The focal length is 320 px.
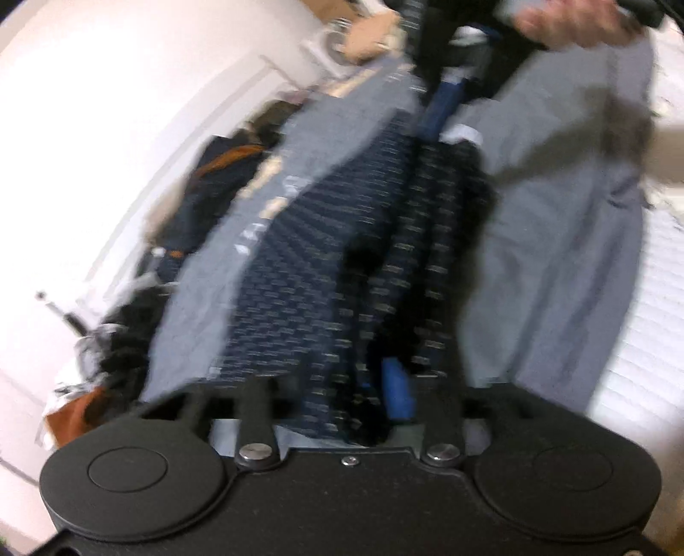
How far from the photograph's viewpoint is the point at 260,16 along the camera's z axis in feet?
4.897

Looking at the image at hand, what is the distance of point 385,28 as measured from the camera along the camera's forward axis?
4.045 ft

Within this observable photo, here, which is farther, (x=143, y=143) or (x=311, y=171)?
(x=143, y=143)

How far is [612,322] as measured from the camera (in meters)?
0.150

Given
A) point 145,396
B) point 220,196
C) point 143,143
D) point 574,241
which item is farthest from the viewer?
point 143,143

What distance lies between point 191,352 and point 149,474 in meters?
0.473

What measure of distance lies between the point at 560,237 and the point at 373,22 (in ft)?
5.902

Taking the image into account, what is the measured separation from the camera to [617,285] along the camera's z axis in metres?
0.157

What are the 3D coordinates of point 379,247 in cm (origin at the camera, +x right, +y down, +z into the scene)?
(1.8, -2.2, 19.5)

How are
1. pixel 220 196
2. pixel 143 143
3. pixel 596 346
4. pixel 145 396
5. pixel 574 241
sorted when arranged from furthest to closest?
pixel 143 143 → pixel 220 196 → pixel 145 396 → pixel 574 241 → pixel 596 346

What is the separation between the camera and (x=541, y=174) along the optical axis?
0.236 metres

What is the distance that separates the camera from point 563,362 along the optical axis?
158 mm

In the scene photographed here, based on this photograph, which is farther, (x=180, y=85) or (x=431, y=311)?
(x=180, y=85)

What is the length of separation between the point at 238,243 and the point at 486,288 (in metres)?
0.539

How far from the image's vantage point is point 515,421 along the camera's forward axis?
6.7 cm

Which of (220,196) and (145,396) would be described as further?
(220,196)

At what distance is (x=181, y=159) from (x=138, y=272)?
67.5 centimetres

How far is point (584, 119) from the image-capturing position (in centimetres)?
22.6

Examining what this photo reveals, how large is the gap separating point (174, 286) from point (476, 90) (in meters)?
0.878

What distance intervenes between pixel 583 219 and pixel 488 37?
15.1cm

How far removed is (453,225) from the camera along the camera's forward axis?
21.7cm

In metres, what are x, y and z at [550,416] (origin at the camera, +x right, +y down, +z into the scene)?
(0.052, 0.035, 0.067)

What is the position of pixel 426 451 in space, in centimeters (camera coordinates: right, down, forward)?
(1.6, 3.6, 6.0)
